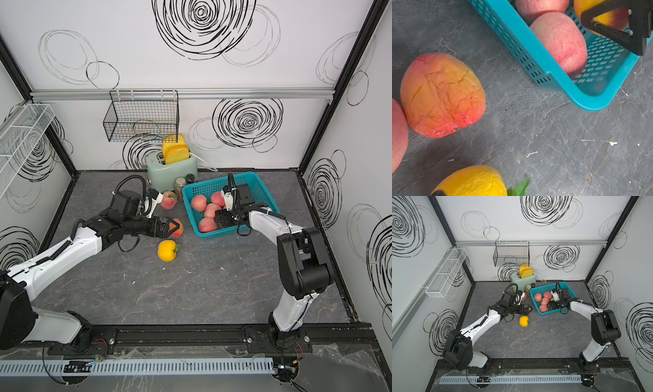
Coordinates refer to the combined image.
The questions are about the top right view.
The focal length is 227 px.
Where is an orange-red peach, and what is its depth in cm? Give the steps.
Location: (442, 95)
Edge pixels: (422, 54), (456, 130)
Size in pixels = √((456 − 422)² + (130 − 54)²) = 83 px
Physical size ≈ 6.9 cm
Distance = focal length × physical size ÷ size in pixels = 227 × 6.9 ÷ 83 = 18.9 cm
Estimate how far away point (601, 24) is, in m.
0.25
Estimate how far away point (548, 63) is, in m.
0.20
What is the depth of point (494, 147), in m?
0.26
